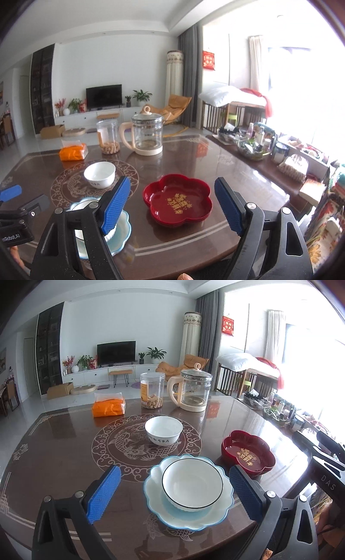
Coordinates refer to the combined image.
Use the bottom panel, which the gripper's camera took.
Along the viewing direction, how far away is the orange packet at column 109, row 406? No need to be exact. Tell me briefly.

Close to 49 centimeters.

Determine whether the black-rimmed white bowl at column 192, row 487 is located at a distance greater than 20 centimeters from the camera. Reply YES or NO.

YES.

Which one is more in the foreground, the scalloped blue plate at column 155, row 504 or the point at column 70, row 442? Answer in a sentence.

I'd say the scalloped blue plate at column 155, row 504.

